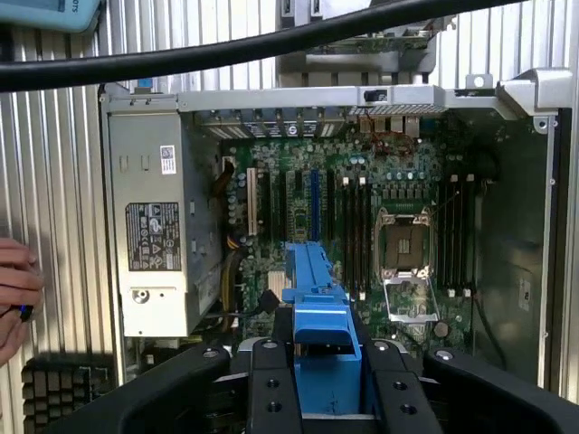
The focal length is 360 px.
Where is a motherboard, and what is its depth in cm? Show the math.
Location: (383, 194)
Endpoints: (226, 231), (472, 236)
Apparent size = sqrt((472 - 226)^2 + (236 - 231)^2) = 246 px
True size: about 32.0 cm
Distance = focal length * true size / apparent size = 360 * 32.0 / 246 = 46.8 cm
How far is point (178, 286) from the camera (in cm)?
33.1
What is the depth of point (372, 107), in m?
0.317
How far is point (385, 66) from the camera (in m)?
0.468
